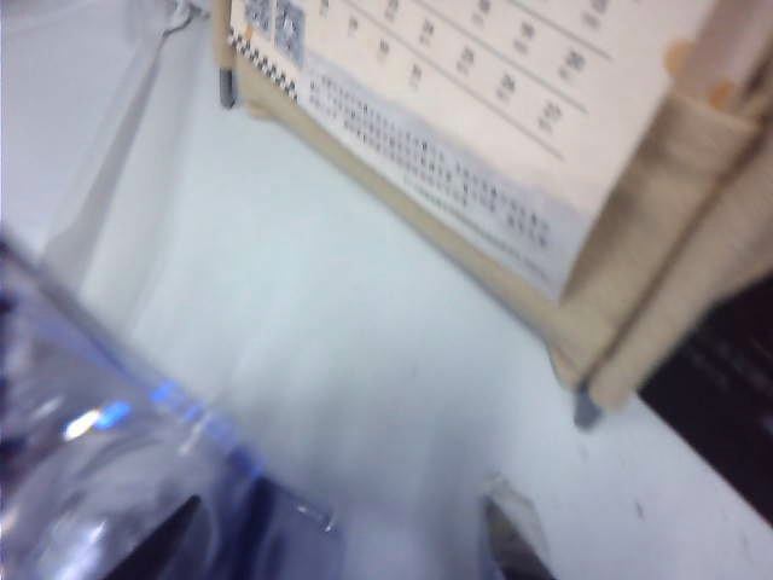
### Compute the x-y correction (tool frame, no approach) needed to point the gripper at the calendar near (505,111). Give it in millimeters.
32 mm to the right; 51 mm up

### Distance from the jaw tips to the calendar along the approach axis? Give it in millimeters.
63 mm

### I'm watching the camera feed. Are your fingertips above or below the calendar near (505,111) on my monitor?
below

